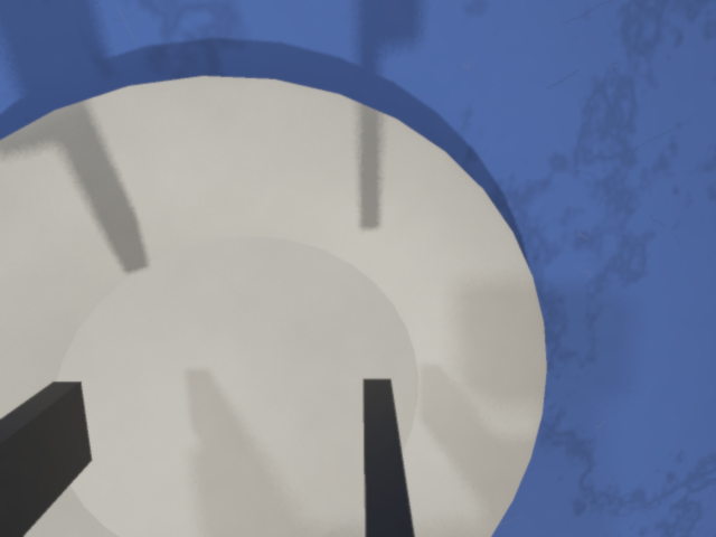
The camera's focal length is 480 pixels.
How far does the camera sit from the plate near 263,312 in centimeters? -> 16.3 cm
How far from the camera would you say the spot at 213,5 is in centimeters? -> 14.3 cm
depth of the spot at 31,142
(in centimeters) -> 12.3 cm
So which is further, the spot at 77,244 or the spot at 361,440? -> the spot at 361,440
What's the distance to the spot at 669,279 from the camera position in centimeters? -> 21.4 cm
Distance between the spot at 77,244 and the spot at 713,500 please
(in centimeters) -> 32.1 cm
How far is it from the spot at 213,5 over to the spot at 361,440 in centimeters? -> 15.6 cm
